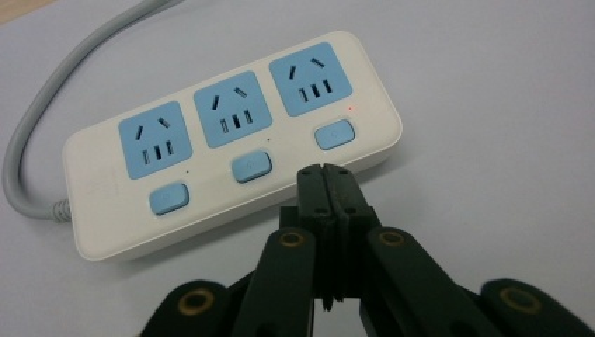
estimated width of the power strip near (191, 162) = 7.3 cm
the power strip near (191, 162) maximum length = 16.3 cm
